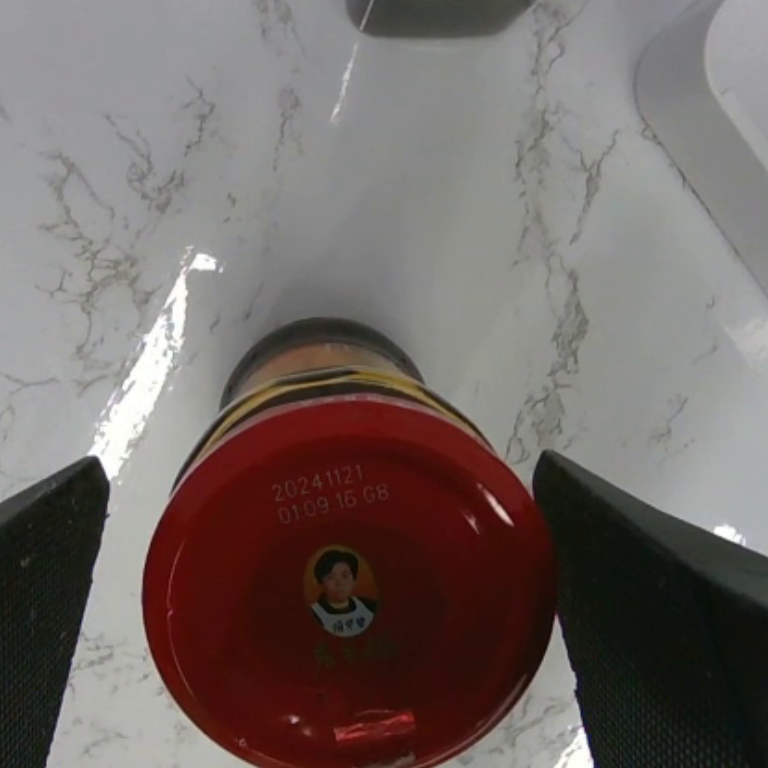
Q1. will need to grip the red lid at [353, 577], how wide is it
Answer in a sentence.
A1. In reality, the red lid at [353, 577] is 0.064m wide.

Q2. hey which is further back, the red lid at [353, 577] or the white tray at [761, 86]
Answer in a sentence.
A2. Comparing how far the red lid at [353, 577] and the white tray at [761, 86] are from the camera, the farther is the white tray.

